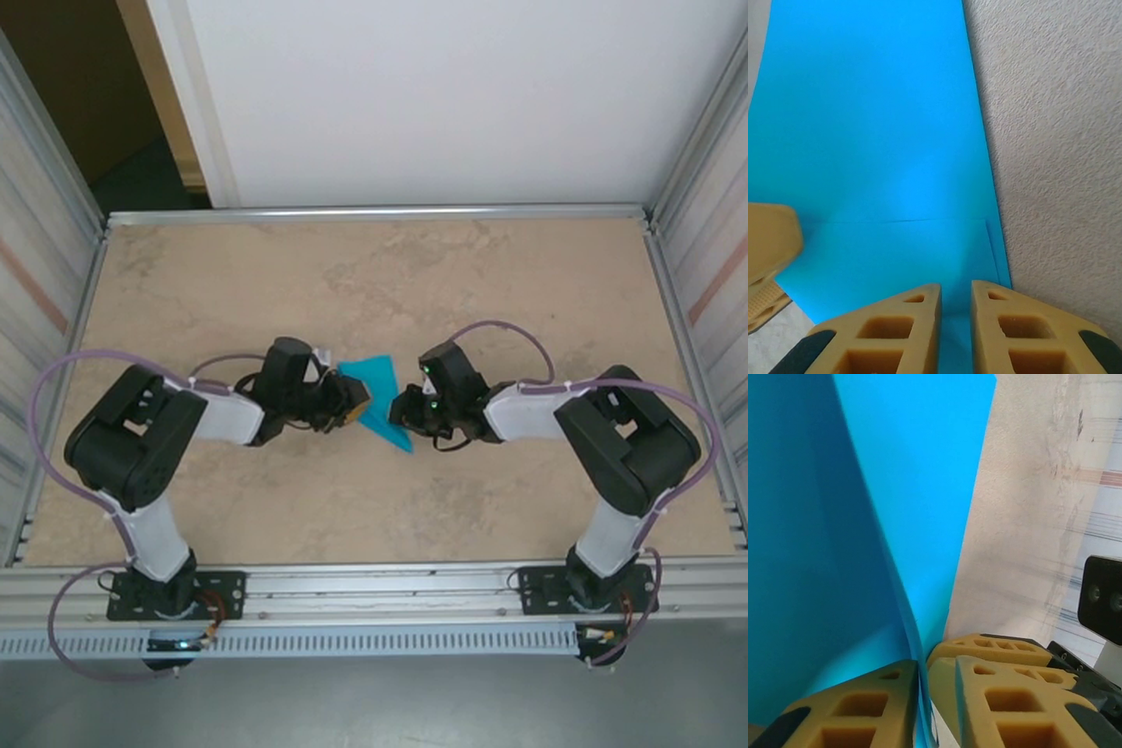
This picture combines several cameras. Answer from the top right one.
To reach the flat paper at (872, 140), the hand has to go left.
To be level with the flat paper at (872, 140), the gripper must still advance 3.8 cm.
